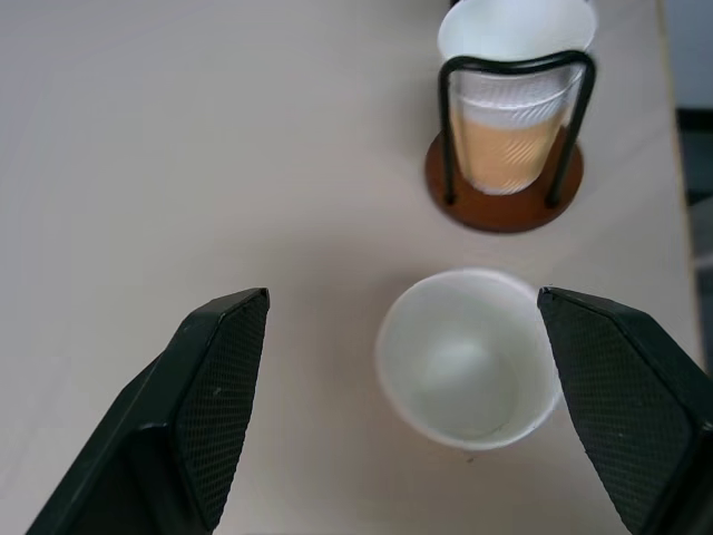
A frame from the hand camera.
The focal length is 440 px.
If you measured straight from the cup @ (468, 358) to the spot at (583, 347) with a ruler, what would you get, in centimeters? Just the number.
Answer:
17.1
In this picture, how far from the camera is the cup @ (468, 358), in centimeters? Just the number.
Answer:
25.0
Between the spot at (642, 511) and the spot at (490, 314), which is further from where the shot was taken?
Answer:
spot at (490, 314)
